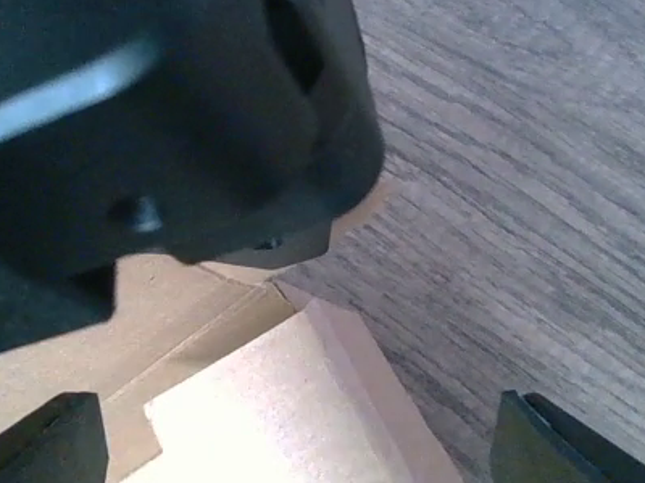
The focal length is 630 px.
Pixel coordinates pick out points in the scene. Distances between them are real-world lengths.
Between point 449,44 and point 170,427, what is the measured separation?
184 mm

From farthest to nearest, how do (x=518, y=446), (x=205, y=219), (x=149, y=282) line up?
(x=149, y=282)
(x=518, y=446)
(x=205, y=219)

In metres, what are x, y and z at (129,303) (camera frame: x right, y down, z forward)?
(-0.046, 0.015, 0.149)

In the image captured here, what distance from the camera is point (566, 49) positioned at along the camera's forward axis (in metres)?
0.249

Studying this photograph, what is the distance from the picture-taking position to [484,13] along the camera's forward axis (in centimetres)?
25.7

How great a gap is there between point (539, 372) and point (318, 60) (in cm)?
21.7

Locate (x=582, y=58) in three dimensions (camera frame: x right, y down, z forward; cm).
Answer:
(10.2, -7.2, 24.7)

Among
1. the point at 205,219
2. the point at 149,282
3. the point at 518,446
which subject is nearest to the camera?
the point at 205,219

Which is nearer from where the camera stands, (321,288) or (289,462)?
(289,462)

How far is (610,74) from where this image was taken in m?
0.245

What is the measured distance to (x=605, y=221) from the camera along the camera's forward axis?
236 millimetres

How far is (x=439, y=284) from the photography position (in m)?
0.241

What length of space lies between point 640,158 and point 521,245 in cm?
5.5

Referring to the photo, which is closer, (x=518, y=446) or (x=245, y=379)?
(x=518, y=446)

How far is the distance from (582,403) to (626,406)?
0.014m

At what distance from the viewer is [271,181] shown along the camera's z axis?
3.4 centimetres

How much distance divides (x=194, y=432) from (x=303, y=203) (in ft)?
0.421

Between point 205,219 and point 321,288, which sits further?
point 321,288

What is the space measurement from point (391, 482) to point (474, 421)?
9.6cm

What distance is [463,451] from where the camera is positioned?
23.0 cm

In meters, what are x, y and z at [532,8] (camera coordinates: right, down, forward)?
(0.085, -0.095, 0.254)

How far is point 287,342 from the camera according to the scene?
0.506 feet

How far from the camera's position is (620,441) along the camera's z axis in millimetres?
223
